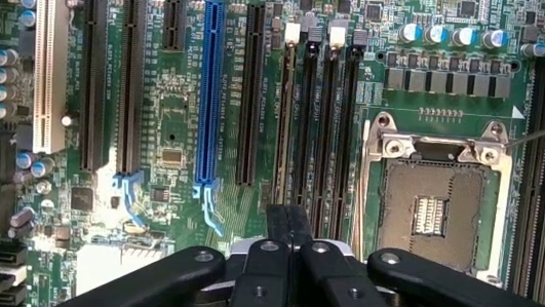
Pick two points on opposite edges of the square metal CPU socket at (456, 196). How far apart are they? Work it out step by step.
Real span ≈ 7.5 cm
Opposite edges: (363, 185), (508, 203)
Apparent span = sqrt((508 - 363)^2 + (203 - 185)^2) = 146 px
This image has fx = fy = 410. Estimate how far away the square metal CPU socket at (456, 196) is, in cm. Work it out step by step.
Distance from the camera = focal length * real span / apparent span = 410 * 7.5 / 146 = 21.1 cm
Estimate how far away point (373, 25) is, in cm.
20.0
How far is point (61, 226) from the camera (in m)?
0.216
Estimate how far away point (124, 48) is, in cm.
19.9
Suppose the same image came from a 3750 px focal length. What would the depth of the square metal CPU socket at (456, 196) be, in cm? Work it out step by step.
Distance from the camera = focal length * real span / apparent span = 3750 * 7.5 / 146 = 192.6 cm
